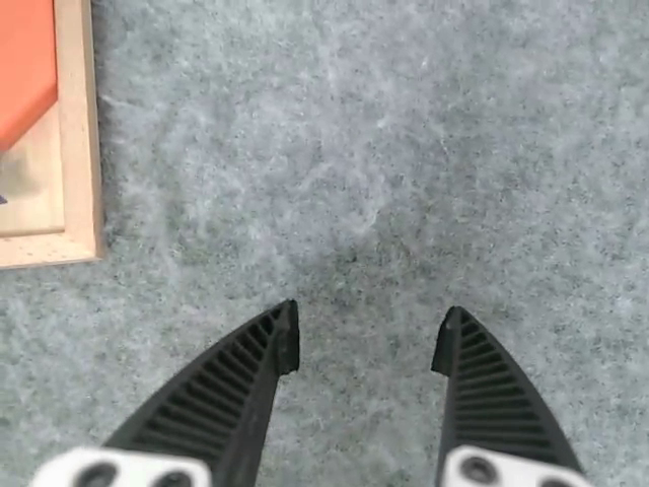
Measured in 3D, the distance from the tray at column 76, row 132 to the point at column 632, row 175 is 8.5 inches.
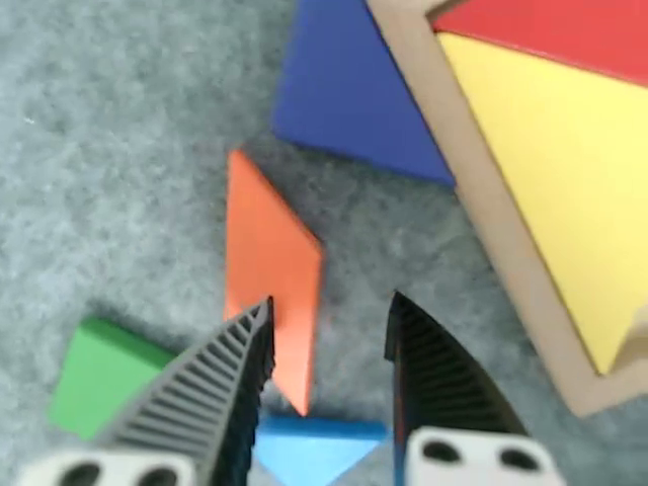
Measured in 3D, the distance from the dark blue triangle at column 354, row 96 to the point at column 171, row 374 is 2.8 inches.
